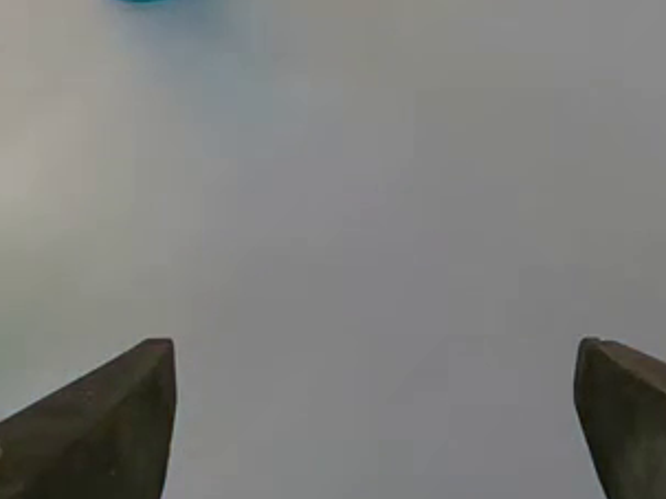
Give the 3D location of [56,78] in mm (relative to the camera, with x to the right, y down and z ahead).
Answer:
(-136, -84, 345)

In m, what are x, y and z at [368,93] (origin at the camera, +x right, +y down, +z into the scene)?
(0.015, -0.067, 0.306)

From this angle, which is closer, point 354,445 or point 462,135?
point 354,445

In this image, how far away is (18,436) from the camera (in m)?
0.072

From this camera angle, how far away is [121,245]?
0.289m

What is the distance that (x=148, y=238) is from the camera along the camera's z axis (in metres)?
0.289

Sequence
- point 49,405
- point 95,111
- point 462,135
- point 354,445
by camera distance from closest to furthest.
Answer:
point 49,405 < point 354,445 < point 462,135 < point 95,111

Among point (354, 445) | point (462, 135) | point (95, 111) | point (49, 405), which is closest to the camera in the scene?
point (49, 405)

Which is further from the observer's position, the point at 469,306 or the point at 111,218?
the point at 111,218

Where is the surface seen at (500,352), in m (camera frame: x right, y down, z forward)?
(0.056, 0.035, 0.242)

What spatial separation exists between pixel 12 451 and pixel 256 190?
22.7 cm

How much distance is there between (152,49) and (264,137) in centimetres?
8.6

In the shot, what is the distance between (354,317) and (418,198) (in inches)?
2.14

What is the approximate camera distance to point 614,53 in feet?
0.965

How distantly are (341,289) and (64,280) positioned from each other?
114 millimetres

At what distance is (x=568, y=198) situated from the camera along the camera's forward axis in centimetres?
26.6

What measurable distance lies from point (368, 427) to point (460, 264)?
0.068 meters

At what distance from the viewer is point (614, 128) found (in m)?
0.277

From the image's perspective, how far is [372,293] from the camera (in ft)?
0.854

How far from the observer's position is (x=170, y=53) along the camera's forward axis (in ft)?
1.112

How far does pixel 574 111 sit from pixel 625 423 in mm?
214

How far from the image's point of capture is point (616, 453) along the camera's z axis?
96 millimetres

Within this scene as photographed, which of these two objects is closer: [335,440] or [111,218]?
[335,440]
